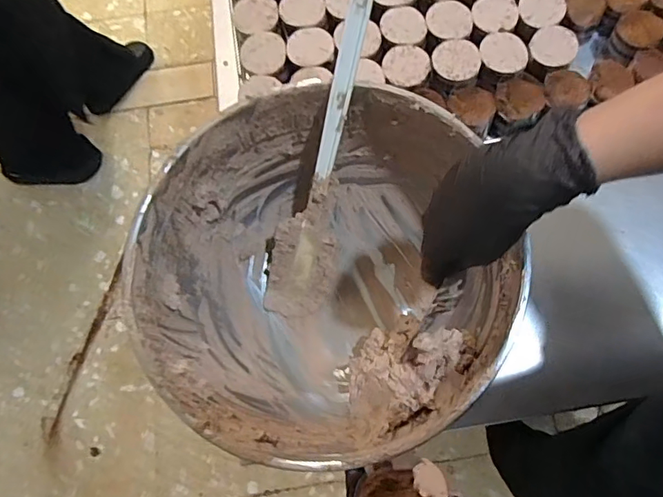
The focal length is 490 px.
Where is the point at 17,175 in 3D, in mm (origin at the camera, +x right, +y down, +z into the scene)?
(-834, -195, 1491)

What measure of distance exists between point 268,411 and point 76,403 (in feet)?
3.513

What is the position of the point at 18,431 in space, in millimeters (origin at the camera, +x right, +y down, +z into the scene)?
(-777, 466, 1375)

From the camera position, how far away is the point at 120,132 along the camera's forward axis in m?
1.577

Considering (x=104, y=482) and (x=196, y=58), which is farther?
(x=196, y=58)

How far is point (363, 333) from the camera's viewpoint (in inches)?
22.47

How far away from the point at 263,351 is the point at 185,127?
1.170 metres

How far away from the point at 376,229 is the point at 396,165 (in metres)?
0.083

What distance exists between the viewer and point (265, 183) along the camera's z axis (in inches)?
22.29

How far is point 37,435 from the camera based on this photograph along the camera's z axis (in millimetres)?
1363

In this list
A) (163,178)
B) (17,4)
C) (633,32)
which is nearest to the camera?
(163,178)

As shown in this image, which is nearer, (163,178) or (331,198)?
(163,178)

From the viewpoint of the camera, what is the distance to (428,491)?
297 millimetres

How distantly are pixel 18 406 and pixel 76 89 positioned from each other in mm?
819

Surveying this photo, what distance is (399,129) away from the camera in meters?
0.498

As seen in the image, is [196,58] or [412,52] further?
[196,58]

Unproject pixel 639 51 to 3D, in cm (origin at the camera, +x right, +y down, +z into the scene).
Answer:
(37.9, -24.4, 56.3)

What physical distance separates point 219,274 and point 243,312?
0.167ft

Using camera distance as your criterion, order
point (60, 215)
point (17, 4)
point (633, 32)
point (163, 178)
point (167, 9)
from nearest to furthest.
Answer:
point (163, 178) → point (633, 32) → point (17, 4) → point (60, 215) → point (167, 9)

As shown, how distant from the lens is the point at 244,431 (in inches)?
16.35

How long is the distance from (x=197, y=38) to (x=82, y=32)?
13.84 inches

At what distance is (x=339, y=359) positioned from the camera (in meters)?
0.566

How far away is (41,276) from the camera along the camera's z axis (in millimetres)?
1505
